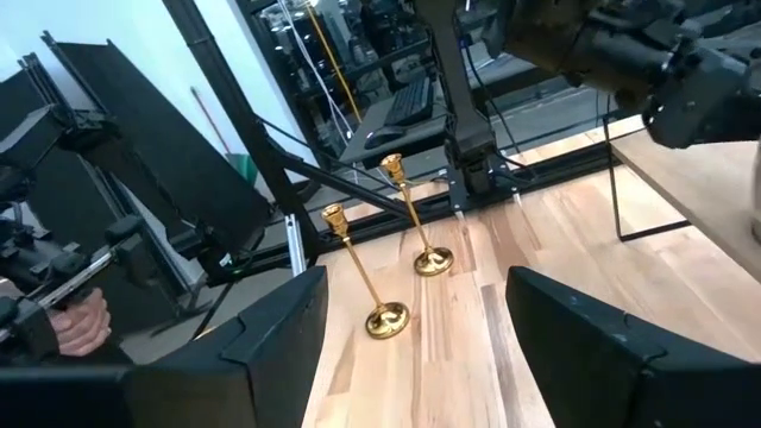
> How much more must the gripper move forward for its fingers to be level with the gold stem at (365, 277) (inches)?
~14.2 inches
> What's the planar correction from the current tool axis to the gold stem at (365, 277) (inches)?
1.6 inches to the left, 8.2 inches down
